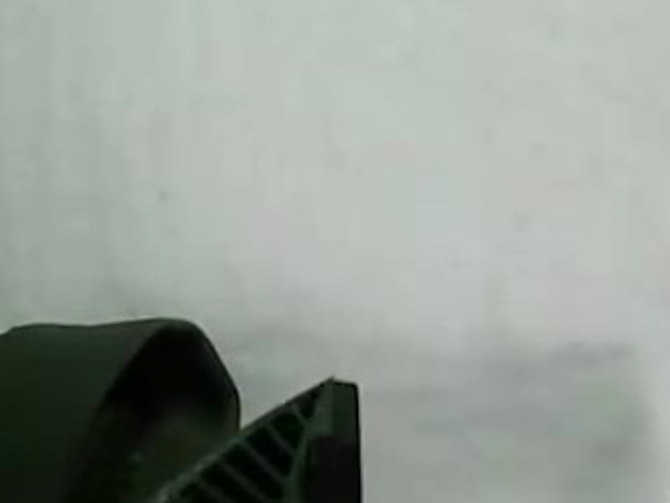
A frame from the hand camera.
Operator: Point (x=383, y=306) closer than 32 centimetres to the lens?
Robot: Yep.
